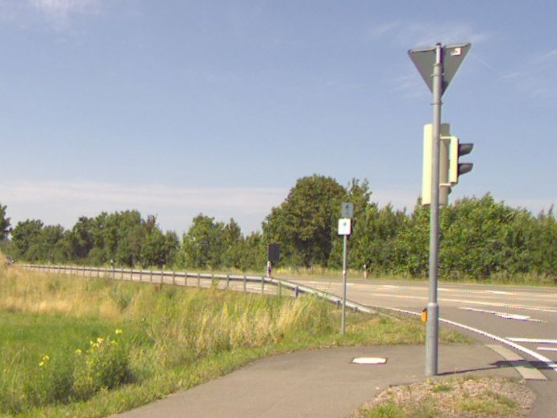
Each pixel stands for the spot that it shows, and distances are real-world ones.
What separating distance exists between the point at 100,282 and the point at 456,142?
42306 mm

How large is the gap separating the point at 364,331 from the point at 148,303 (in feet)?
75.7

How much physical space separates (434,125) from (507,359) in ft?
11.9

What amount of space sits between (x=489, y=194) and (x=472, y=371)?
49.7 meters

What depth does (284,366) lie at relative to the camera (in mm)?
12736

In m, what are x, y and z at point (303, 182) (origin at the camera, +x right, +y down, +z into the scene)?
(1.98, -2.31, 76.81)

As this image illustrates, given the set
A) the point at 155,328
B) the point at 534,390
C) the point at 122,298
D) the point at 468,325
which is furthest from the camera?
the point at 122,298

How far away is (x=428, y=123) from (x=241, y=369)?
4383 millimetres

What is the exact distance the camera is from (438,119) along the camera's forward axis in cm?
1284

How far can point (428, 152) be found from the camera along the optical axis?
40.3 ft

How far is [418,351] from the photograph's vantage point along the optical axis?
47.3 ft

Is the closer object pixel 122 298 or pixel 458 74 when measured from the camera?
pixel 458 74

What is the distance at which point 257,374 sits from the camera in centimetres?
1196

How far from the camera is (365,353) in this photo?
1428 centimetres

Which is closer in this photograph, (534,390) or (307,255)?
(534,390)

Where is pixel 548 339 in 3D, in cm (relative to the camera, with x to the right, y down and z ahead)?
(485, 235, 1637)

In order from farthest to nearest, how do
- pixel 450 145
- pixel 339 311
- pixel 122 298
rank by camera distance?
pixel 122 298 > pixel 339 311 > pixel 450 145

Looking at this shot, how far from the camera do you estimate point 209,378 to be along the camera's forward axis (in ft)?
38.8

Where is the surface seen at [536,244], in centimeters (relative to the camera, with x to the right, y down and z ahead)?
(1544, 224, 5491)

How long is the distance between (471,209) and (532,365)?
48616mm

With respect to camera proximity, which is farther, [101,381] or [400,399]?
[101,381]

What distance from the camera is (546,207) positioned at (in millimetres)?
57470

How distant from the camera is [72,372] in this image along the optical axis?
1001 centimetres
